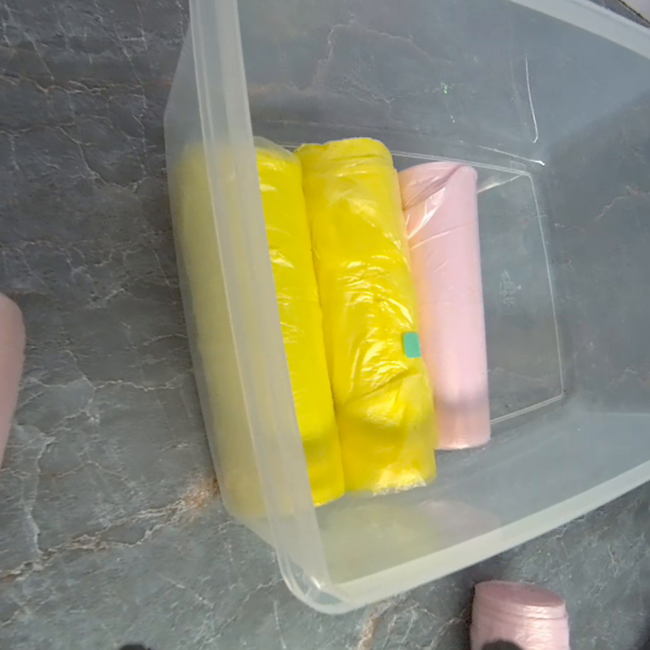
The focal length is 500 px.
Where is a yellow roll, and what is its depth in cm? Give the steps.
Pixel: (384, 402)
Endpoints: (342, 140), (396, 489)
Size in pixels = sqrt((396 - 342)^2 + (489 - 140)^2) = 353 px
True size ≈ 13.9 cm
Distance = focal length * true size / size in pixels = 500 * 13.9 / 353 = 19.7 cm
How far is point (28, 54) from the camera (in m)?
0.192
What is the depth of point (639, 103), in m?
0.283
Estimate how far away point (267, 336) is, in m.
0.131
